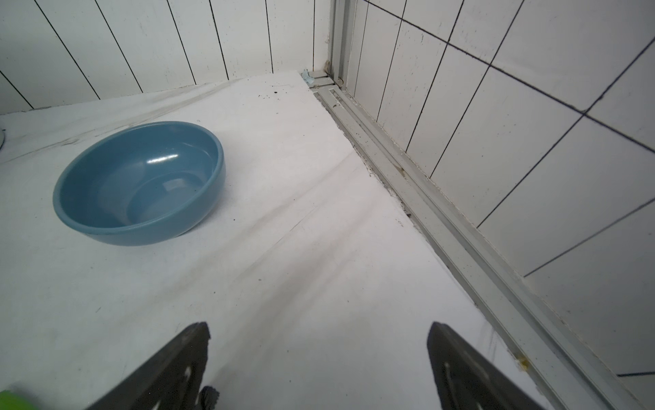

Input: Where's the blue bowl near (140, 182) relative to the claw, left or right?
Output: left
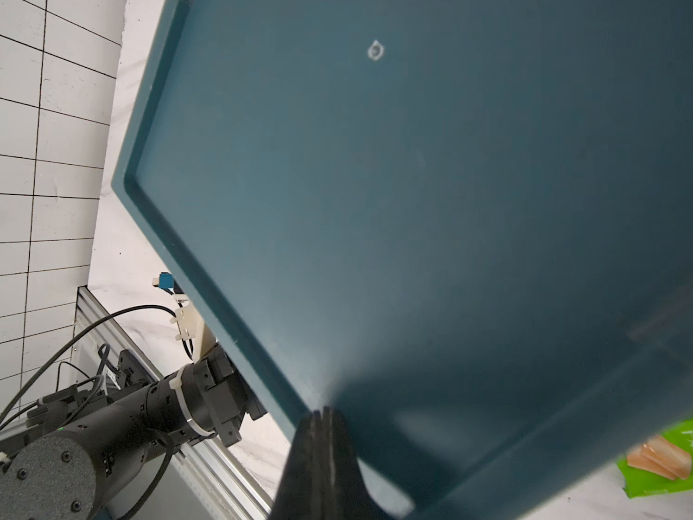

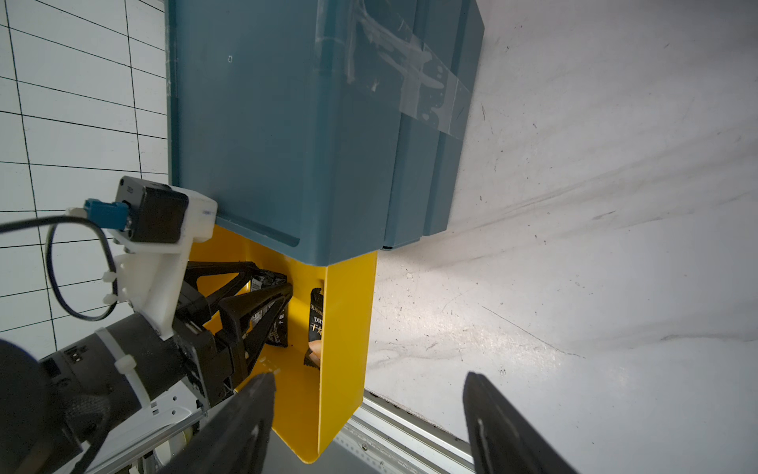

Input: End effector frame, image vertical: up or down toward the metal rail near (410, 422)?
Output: down
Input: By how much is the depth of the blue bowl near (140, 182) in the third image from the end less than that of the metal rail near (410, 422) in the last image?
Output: 16.0 cm
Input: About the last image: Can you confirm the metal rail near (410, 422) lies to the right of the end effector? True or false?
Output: true
